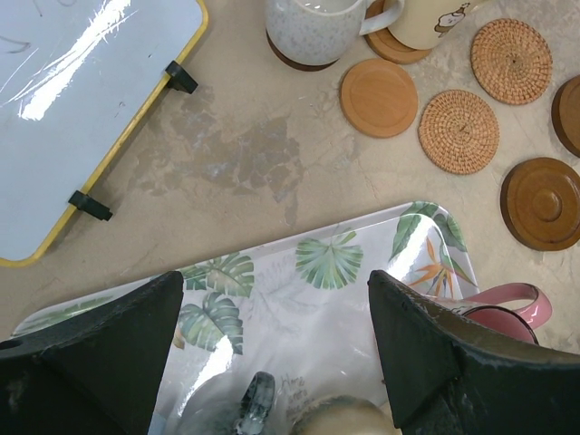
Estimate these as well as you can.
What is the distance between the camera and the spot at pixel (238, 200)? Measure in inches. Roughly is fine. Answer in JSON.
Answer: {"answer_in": 14}
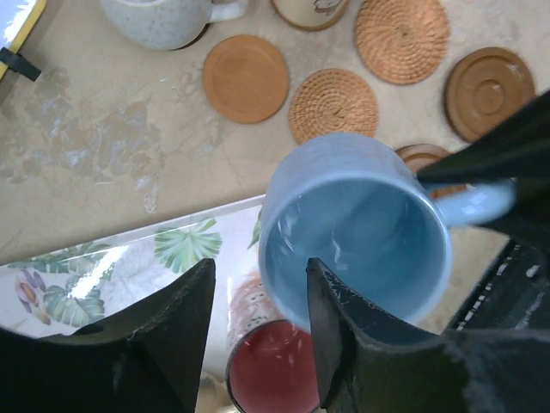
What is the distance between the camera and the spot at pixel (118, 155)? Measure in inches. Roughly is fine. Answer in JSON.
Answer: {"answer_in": 14}
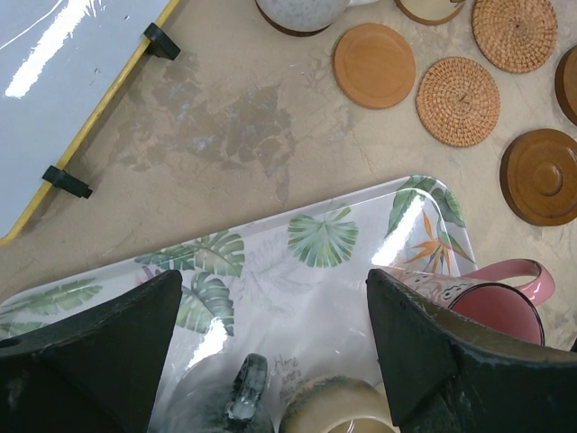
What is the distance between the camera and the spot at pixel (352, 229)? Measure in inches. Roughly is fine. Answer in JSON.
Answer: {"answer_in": 14}
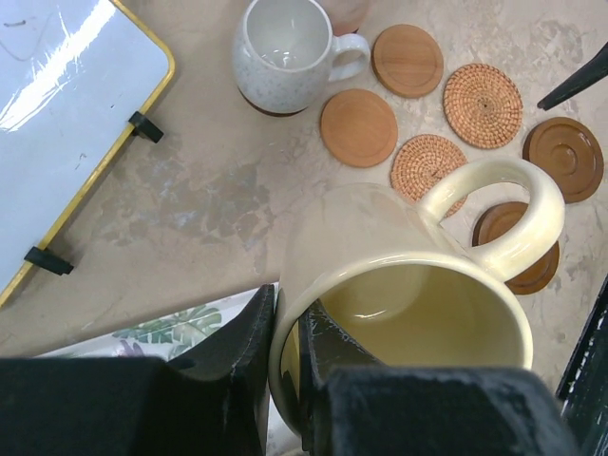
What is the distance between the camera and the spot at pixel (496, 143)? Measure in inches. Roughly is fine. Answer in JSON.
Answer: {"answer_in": 17}
